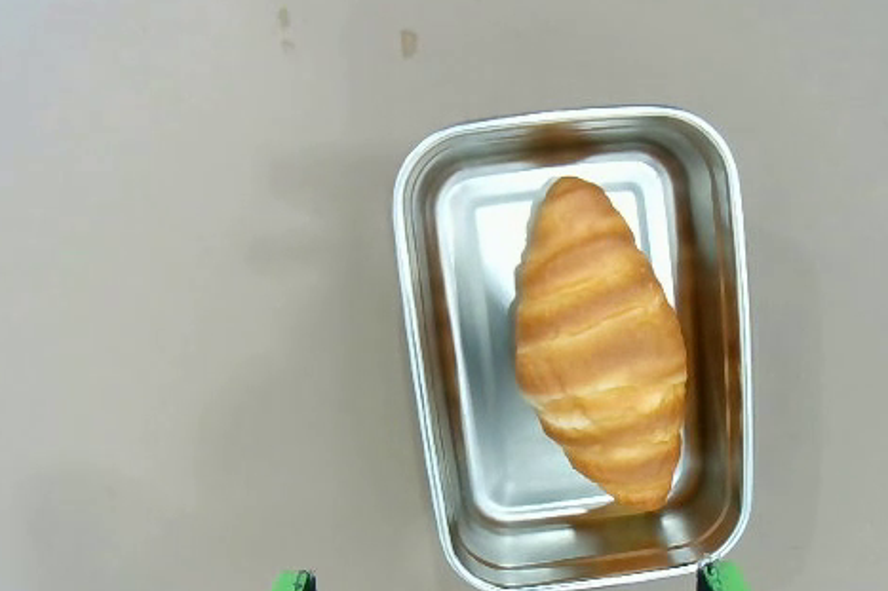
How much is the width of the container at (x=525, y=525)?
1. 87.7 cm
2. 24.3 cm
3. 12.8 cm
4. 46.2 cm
3. 12.8 cm
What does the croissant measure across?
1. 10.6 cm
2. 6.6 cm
2. 6.6 cm
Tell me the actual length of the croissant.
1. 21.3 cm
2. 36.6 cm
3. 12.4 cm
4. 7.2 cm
3. 12.4 cm
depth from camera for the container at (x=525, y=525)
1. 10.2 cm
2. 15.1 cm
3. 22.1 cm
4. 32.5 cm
4. 32.5 cm
